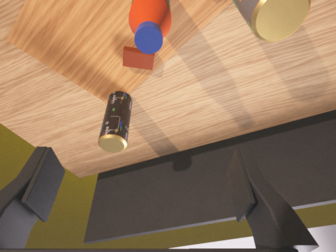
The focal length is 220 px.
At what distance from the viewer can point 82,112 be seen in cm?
52.7

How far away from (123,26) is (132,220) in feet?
1.824

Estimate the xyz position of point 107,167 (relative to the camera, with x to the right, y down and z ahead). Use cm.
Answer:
(-19.6, 13.3, 70.5)

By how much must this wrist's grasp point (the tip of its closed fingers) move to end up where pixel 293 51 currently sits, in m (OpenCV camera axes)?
(0.256, -0.164, 0.305)

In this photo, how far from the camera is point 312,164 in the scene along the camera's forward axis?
0.575 m

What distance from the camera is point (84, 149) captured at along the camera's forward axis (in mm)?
634

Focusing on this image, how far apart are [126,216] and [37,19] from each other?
578mm

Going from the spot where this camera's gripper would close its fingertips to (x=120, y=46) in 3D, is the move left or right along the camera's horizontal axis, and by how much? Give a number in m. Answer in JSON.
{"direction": "left", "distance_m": 0.076}

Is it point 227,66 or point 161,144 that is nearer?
point 227,66

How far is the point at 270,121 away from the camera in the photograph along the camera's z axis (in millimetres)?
567

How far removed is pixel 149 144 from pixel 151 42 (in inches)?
16.56

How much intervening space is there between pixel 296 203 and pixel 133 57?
51.0cm

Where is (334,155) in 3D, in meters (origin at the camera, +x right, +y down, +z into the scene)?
(0.433, 0.077, 0.567)

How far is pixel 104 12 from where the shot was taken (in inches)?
14.20

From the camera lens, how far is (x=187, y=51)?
1.369 feet

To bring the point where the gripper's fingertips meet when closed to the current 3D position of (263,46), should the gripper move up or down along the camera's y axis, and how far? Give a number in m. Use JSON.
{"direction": "up", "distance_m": 0.169}

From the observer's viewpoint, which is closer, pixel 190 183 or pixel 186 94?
pixel 186 94

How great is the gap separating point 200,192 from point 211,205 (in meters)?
0.051

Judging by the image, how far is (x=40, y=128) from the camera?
0.563m

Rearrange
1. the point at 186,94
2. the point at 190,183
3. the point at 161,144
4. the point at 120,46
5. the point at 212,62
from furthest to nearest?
the point at 190,183 > the point at 161,144 > the point at 186,94 > the point at 212,62 > the point at 120,46

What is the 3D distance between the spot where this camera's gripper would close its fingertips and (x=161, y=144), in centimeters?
50.9

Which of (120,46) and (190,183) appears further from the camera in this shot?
(190,183)

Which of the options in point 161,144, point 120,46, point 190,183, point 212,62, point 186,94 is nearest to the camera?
point 120,46

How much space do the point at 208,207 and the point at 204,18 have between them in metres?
0.479

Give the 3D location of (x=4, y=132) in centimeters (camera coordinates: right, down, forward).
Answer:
(-133.5, 5.8, 178.1)

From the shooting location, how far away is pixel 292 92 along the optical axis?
1.635 feet

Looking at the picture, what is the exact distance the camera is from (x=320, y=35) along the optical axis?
401mm
